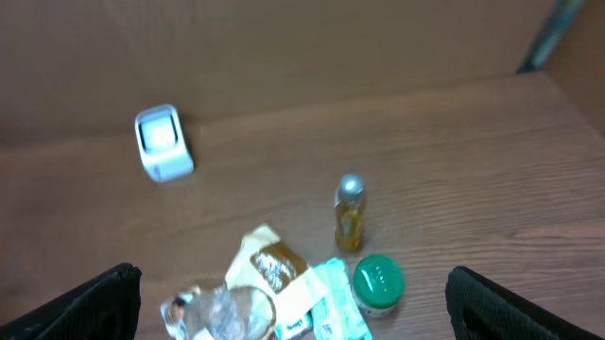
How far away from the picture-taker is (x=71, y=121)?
72.2cm

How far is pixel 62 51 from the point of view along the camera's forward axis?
57.8cm

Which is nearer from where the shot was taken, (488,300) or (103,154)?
(488,300)

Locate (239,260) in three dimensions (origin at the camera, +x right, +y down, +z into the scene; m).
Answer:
(-0.091, 0.139, 0.465)

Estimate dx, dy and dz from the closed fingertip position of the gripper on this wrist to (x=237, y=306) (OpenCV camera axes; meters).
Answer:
(-0.087, 0.158, 0.333)

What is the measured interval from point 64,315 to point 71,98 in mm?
777

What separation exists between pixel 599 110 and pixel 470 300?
2.423 feet

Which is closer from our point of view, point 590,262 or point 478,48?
point 590,262

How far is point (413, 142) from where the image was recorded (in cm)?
62.3

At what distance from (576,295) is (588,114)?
38.0cm

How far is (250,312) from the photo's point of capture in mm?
430

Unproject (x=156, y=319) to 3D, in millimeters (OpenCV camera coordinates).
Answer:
(-227, 240, 482)

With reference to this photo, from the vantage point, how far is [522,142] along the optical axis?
1.938ft

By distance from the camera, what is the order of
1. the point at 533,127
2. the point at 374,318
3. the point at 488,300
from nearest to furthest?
the point at 488,300 → the point at 374,318 → the point at 533,127

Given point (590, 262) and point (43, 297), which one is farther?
point (43, 297)

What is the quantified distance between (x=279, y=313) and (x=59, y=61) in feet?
2.06

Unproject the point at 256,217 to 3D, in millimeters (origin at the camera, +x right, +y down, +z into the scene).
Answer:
(-80, 90, 566)

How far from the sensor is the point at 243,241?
0.50 m

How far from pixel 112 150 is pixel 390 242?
64.9 cm

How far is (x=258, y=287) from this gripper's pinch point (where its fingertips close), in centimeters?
38.6

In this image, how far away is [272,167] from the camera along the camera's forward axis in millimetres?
629

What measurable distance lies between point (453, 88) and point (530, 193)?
28.7 cm

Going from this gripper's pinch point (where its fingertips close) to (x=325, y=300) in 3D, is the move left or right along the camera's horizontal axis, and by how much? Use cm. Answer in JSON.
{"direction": "right", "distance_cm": 3.8}

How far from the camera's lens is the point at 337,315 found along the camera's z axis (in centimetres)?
43.1

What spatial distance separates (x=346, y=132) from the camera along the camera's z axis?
0.66m

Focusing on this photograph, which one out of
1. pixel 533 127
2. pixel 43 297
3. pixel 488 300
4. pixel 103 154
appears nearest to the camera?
pixel 488 300

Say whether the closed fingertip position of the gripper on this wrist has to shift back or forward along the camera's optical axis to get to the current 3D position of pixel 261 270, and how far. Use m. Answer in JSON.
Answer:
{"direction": "forward", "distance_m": 0.364}
